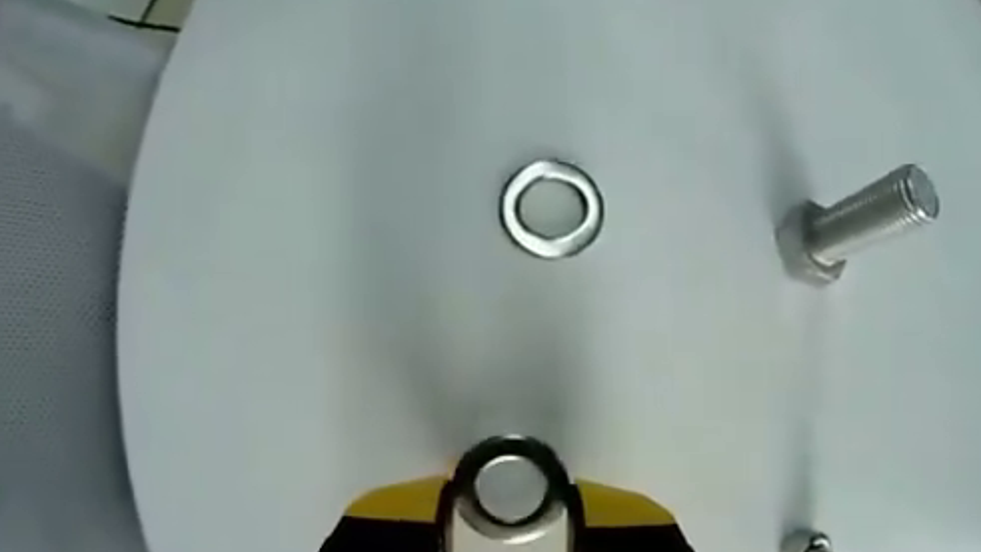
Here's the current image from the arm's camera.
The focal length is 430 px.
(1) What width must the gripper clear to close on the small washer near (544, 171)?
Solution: approximately 0.033 metres
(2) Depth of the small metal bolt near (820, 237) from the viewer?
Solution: approximately 0.113 metres
